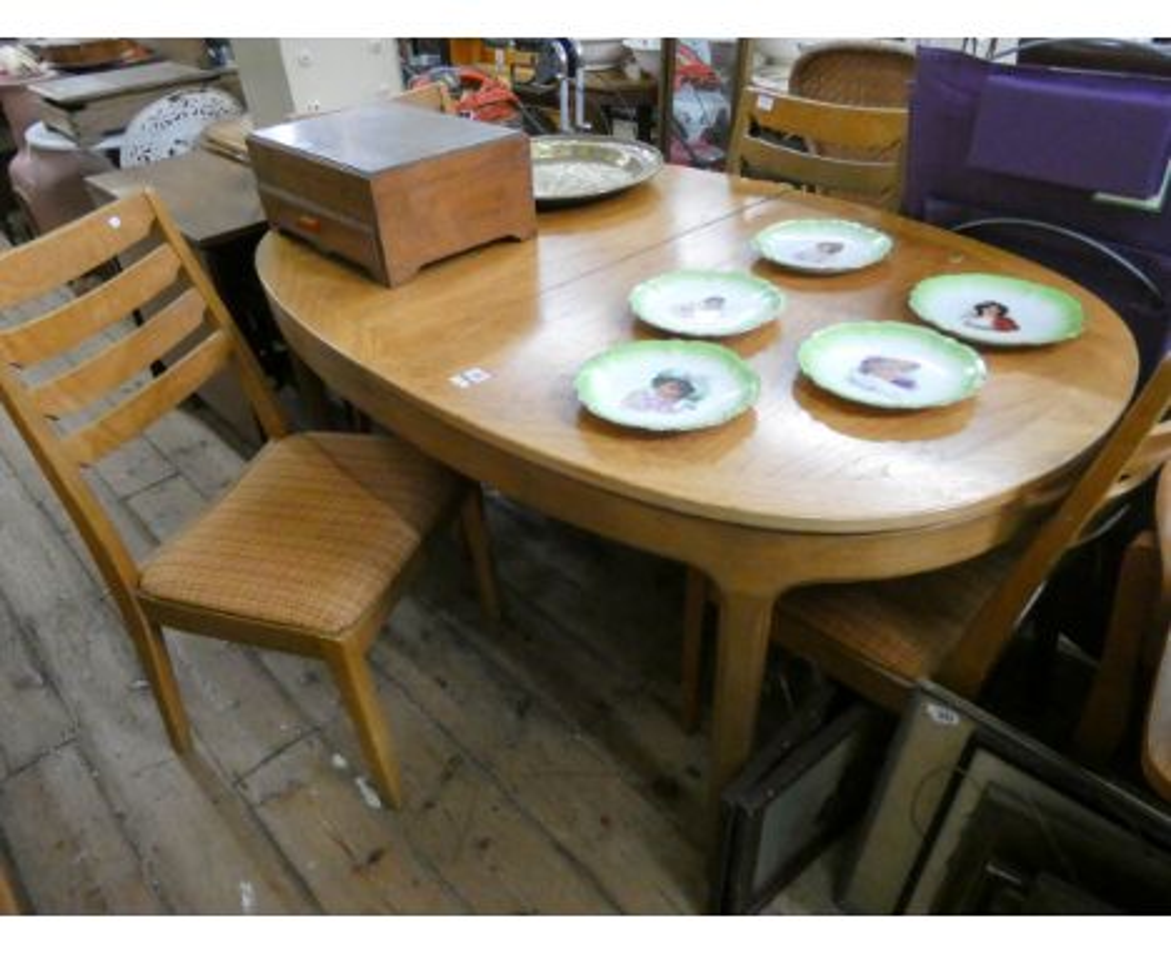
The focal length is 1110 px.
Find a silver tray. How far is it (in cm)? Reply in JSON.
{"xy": [589, 166], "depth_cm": 201.7}
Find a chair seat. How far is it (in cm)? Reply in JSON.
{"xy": [306, 534], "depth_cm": 158.8}
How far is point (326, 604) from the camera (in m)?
1.49
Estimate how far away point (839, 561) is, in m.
1.18
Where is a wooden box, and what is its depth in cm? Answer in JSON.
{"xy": [394, 186], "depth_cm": 153.3}
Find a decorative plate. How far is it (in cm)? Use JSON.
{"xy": [666, 384], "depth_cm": 133.3}
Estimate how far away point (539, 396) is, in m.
1.35
